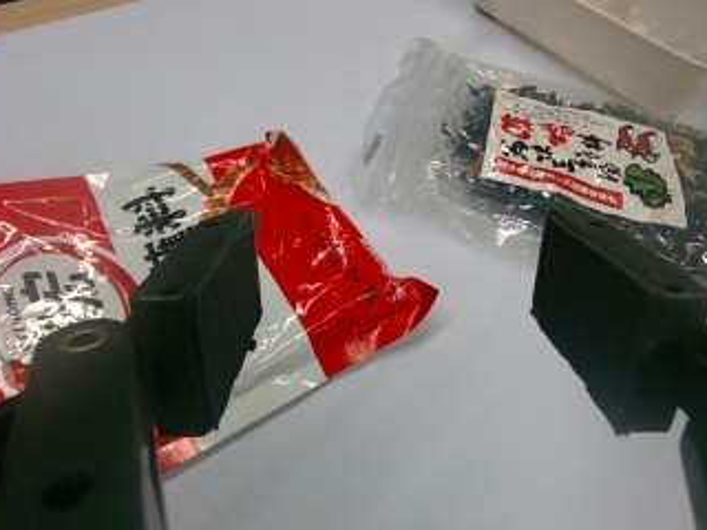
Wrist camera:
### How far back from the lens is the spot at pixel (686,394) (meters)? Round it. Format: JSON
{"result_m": 0.07}

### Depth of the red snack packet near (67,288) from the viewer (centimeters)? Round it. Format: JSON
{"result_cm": 21}

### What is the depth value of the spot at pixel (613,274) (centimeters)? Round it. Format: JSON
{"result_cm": 8}

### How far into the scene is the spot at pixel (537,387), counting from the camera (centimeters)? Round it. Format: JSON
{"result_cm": 22}

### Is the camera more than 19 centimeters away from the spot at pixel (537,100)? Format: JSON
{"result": true}

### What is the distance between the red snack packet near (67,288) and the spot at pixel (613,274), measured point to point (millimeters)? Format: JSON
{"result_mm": 216}

